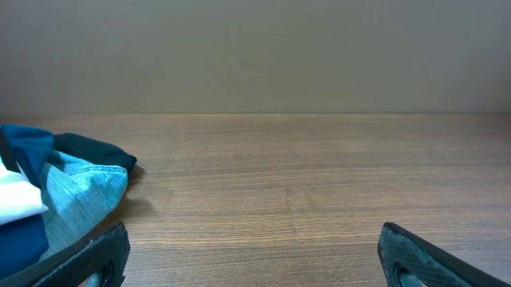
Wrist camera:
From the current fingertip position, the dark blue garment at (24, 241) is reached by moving 19.6 cm to the left, 9.8 cm down and 8.8 cm forward.
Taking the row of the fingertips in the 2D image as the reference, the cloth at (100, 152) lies above it.
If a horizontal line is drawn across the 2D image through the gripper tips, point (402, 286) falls below it.
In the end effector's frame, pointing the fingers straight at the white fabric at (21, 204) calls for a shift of 19.6 cm to the left and 6.8 cm down.
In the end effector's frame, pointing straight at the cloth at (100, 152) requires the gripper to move down.
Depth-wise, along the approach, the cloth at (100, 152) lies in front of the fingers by 27.7 cm.
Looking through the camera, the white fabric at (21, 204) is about 21.5 cm away.
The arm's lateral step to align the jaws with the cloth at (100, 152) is 23.8 cm to the left.
